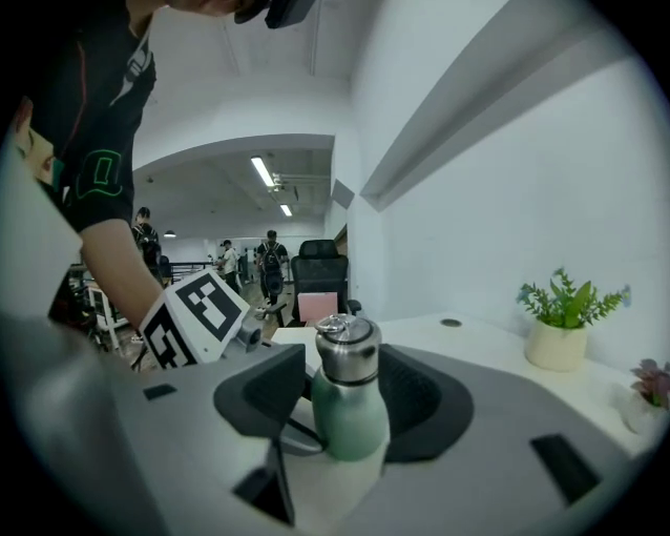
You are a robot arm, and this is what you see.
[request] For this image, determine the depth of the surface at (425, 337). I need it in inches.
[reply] 13.8 inches
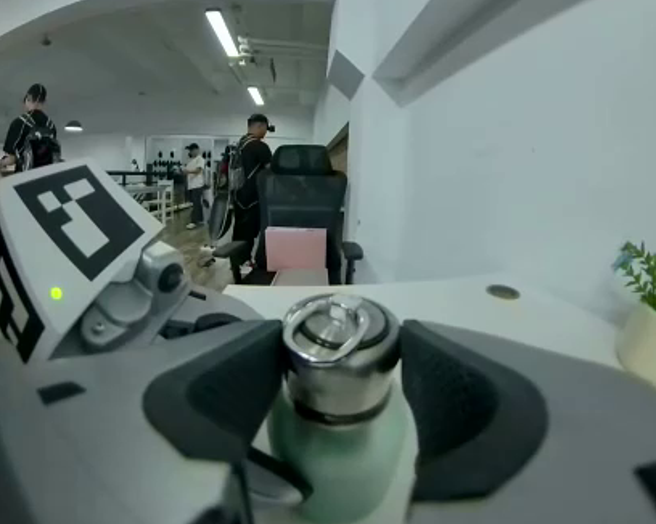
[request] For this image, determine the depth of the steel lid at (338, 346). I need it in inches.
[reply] 3.6 inches
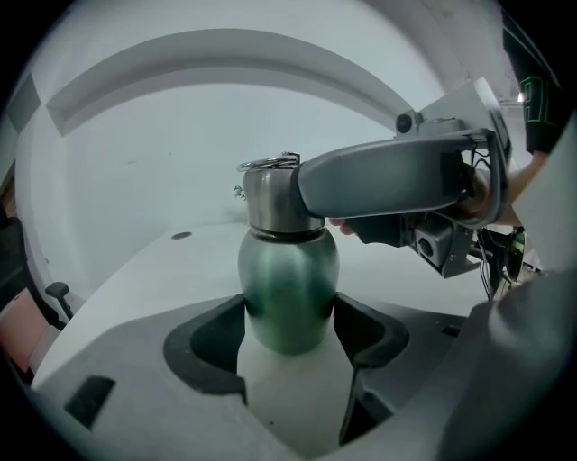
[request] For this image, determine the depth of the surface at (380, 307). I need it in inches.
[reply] 4.7 inches
